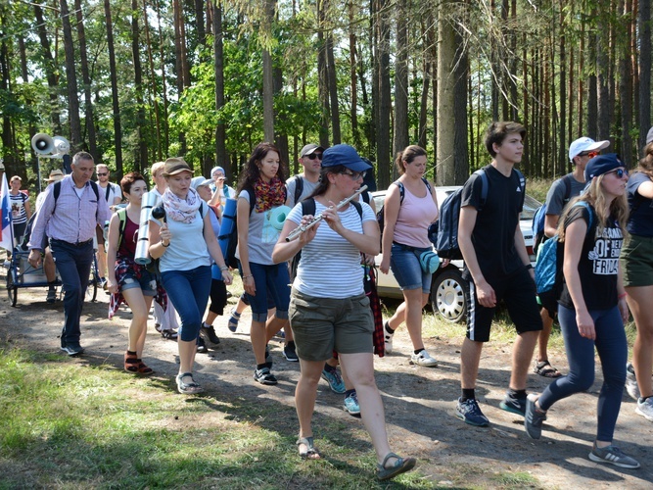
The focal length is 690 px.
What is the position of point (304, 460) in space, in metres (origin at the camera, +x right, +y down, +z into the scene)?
(-0.13, 1.33, 4.29)

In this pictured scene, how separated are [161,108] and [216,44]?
1956cm

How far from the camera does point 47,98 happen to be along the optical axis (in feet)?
117

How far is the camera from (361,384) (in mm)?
3871

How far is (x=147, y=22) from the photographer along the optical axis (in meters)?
36.2

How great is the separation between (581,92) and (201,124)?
70.1ft

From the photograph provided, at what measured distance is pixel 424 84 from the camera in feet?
91.6

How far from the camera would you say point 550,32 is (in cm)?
1303

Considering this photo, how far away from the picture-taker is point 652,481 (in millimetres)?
4031

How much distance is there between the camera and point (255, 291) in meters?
5.91

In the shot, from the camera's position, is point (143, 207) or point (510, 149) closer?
point (510, 149)

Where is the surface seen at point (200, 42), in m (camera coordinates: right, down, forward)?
(-5.56, -8.90, 30.64)

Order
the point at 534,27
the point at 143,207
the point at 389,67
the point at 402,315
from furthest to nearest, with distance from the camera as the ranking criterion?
1. the point at 389,67
2. the point at 534,27
3. the point at 402,315
4. the point at 143,207

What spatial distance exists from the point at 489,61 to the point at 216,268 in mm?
5571

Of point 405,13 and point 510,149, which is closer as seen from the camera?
point 510,149

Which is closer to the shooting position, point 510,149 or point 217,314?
point 510,149

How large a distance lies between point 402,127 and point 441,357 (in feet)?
37.7

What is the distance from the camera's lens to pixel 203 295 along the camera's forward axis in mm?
5859

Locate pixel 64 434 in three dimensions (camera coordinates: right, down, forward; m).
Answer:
(-1.80, 1.30, 4.78)

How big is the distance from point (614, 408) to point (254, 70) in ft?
54.6

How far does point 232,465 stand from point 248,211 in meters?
2.36

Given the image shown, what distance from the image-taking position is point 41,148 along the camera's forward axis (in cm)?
1459

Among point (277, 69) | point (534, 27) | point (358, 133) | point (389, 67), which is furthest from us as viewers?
point (358, 133)
